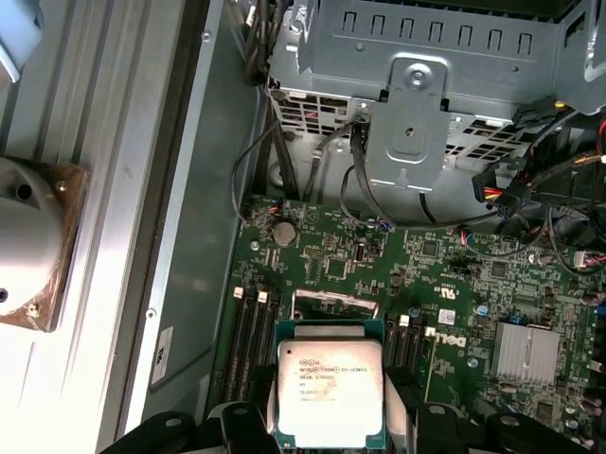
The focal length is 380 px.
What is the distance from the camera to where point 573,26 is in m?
0.225

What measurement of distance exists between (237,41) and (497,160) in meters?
0.225

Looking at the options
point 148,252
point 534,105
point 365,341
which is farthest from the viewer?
point 534,105

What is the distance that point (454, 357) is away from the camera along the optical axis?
0.306m

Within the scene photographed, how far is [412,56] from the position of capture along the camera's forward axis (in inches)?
9.62

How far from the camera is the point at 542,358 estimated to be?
0.960 feet

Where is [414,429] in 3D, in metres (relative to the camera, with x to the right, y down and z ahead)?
(0.030, 0.054, 0.102)

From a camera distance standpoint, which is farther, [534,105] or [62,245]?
[62,245]

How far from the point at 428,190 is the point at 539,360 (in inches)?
6.93

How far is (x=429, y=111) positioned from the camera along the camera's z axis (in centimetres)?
24.0

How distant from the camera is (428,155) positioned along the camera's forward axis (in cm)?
23.8

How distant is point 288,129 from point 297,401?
242 millimetres

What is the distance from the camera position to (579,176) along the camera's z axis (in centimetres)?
23.6

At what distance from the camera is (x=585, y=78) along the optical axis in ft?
0.677

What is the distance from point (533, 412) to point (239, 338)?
0.248 metres

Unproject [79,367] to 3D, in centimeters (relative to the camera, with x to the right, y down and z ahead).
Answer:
(-21.2, 12.8, 35.0)

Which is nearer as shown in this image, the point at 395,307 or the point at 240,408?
the point at 240,408

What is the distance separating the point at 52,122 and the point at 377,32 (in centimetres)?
32.1

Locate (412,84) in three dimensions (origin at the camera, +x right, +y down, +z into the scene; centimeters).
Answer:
(7.1, -9.6, 24.3)

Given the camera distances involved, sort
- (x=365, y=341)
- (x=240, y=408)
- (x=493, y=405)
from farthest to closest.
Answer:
(x=493, y=405) → (x=365, y=341) → (x=240, y=408)

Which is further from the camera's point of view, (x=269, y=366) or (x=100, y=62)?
(x=100, y=62)

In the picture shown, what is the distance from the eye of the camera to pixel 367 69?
0.806 feet

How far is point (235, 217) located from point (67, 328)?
0.200 m
